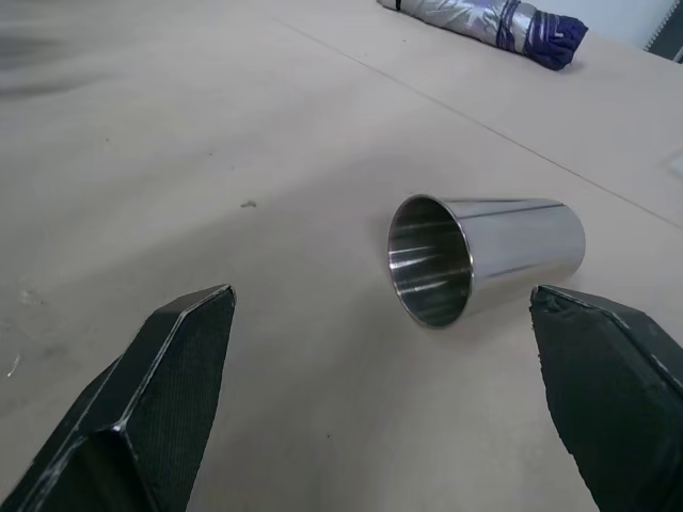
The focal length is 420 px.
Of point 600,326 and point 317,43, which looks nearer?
point 600,326

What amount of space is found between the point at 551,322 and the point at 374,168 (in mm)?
198

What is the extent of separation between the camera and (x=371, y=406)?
6.22 inches

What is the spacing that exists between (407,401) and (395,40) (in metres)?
0.392

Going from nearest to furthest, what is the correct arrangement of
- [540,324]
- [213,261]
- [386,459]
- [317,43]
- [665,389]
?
[665,389]
[540,324]
[386,459]
[213,261]
[317,43]

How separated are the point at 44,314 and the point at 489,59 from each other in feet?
1.455

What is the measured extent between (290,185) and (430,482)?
17.1 centimetres

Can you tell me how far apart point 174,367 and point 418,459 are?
10.9 centimetres

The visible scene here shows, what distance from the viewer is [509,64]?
43.2 cm

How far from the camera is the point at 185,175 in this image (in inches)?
9.63

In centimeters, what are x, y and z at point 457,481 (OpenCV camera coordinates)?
(4.1, 7.7, 14.3)

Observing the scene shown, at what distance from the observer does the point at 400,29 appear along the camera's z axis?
0.458 meters

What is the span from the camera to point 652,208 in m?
0.290

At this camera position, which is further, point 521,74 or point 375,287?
point 521,74

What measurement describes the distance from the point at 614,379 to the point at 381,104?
0.305m

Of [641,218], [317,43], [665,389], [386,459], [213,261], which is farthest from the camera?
[317,43]

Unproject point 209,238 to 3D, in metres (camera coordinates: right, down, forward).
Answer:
(-0.063, -0.009, 0.213)

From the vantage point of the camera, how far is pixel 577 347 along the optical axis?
80 millimetres

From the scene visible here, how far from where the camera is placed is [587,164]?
1.040ft

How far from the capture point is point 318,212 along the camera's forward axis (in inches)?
9.32

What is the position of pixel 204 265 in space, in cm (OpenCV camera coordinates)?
(-6.2, 0.5, 20.0)

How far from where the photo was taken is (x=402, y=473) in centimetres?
14.3

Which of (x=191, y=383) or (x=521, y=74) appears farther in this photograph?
(x=521, y=74)
